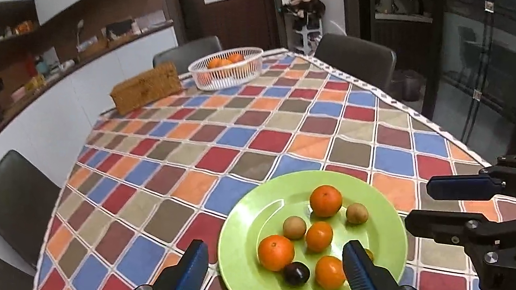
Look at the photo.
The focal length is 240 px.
Would the claim that the woven box at 158,83 is smaller than the orange at 276,252 be incorrect for the real objects? yes
Held up at the same distance, which would hide a smaller area of the wall behind it, the woven box at 158,83 or the orange at 276,252? the orange
